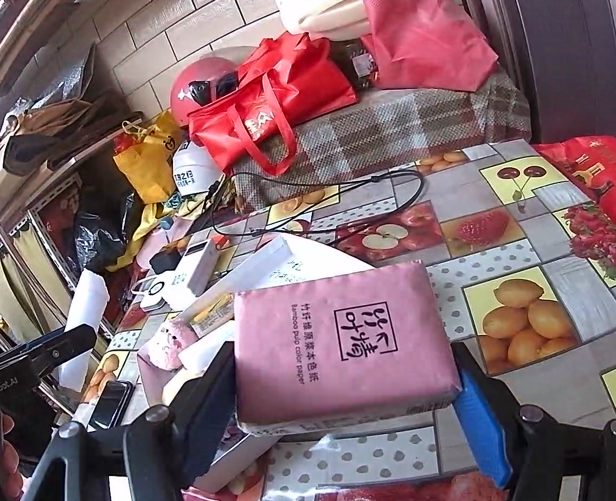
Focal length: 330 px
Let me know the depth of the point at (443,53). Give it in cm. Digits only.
55.0
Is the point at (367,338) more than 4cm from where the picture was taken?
Yes
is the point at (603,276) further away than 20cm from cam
Yes
